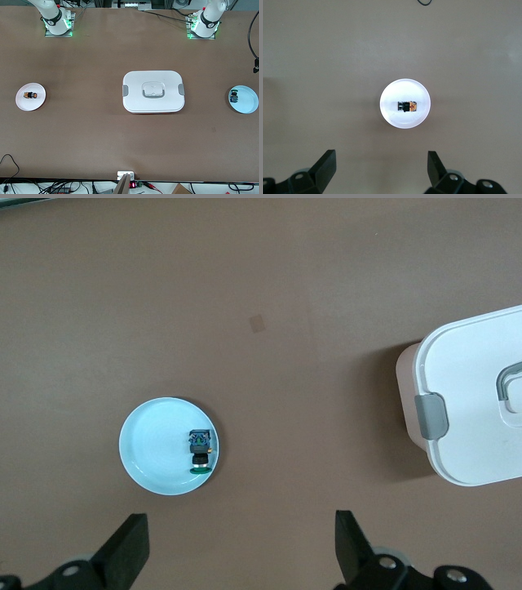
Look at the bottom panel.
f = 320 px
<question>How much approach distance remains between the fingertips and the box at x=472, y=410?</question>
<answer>Along where the gripper points, the separation between its tips and the box at x=472, y=410 is 26.8 centimetres.</answer>
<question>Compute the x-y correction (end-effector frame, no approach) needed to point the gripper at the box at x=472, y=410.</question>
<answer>Before approaching the box at x=472, y=410, the arm must first move 29.6 centimetres right and 2.2 centimetres up.</answer>
